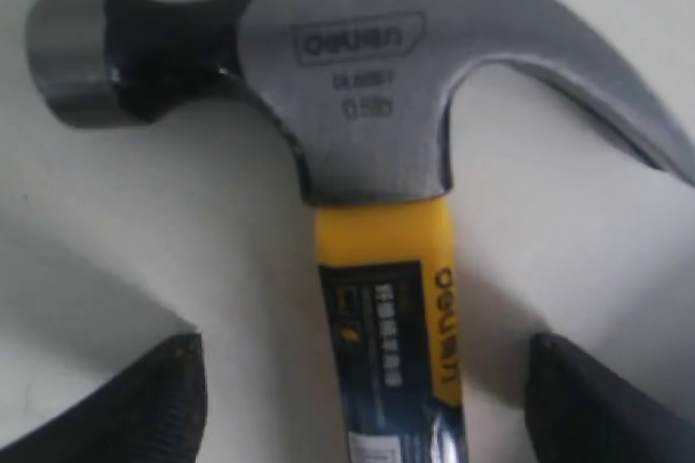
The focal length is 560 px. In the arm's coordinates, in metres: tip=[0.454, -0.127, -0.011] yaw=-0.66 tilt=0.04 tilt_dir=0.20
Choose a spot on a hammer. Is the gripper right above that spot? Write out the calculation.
Hammer: at (355, 63)
Spot straight below the gripper: (372, 376)
Offset right in the image ≈ -0.003 m
Offset up in the image ≈ 0.065 m
Image right, in the arm's axes = (cos(yaw), sin(yaw)) = (cos(-0.66), sin(-0.66)) = (0.790, -0.613)
Image up, in the arm's axes = (-sin(yaw), cos(yaw)) = (0.613, 0.790)
Move = offset right · image right + offset up · image up = -0.003 · (0.790, -0.613) + 0.065 · (0.613, 0.790) = (0.037, 0.053) m
Target = tip + move = (0.454, -0.127) + (0.037, 0.053) = (0.491, -0.074) m
Length of the move = √(0.037² + 0.053²) = 0.065 m
Lined up (within 0.02 m)? 0.065 ≥ 0.02, so no
